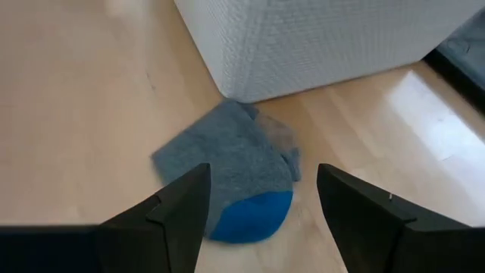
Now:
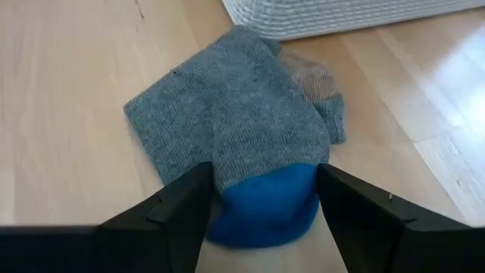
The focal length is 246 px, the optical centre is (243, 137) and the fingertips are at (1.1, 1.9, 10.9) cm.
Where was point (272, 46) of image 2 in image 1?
[250, 112]
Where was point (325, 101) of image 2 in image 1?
[287, 152]
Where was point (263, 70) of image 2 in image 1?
[244, 130]
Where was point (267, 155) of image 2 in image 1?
[249, 186]
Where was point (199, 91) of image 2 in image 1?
[202, 144]
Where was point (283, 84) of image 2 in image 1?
[258, 139]
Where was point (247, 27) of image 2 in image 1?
[232, 99]
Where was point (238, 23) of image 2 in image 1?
[224, 93]
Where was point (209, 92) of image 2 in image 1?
[208, 145]
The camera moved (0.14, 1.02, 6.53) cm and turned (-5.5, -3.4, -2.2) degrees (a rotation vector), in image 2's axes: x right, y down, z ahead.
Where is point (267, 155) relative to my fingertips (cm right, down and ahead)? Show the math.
Same point in image 1: (249, 186)
Lens distortion: small
Without the rotation = (249, 186) rotated by (5.5, 3.4, 2.2) degrees = (262, 162)
Shift in y = 162 - 155 = 7 px, too small to triangulate
Depth by eye ≈ 10.6 cm
Right of the camera = (x - centre x) · depth / focal length = (267 - 243) · 10.6 / 246 = 1.0 cm
Down from the camera = (y - centre y) · depth / focal length = (155 - 137) · 10.6 / 246 = 0.8 cm
Offset = (right, down, depth) - fingertips = (1.0, 0.8, 10.6) - (1.1, 1.9, 10.9) = (-0.1, -1.1, -0.3) cm
Between the fingers? maybe
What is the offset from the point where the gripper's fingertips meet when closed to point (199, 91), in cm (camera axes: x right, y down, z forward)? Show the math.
Same point in image 1: (202, 144)
Lens distortion: small
Without the rotation = (202, 144) rotated by (5.5, 3.4, 2.2) degrees = (217, 119)
Shift in y = 119 - 91 = 28 px
Pixels from centre = 119 - 137 = -18 px
Depth = (focal length · move down - pixels from centre · move ahead) / shift = (246 · 1.02 - (-18) · 6.53) / 28 = (250.92 - (-117.54)) / 28 = 368.46 / 28 = 13.2 cm
Right of the camera = (x - centre x) · depth / focal length = (199 - 243) · 13.2 / 246 = -2.4 cm
Down from the camera = (y - centre y) · depth / focal length = (91 - 137) · 13.2 / 246 = -2.5 cm
Offset = (right, down, depth) - fingertips = (-2.4, -2.5, 13.2) - (1.1, 1.9, 10.9) = (-3.5, -4.4, 2.3) cm
Between the fingers? no
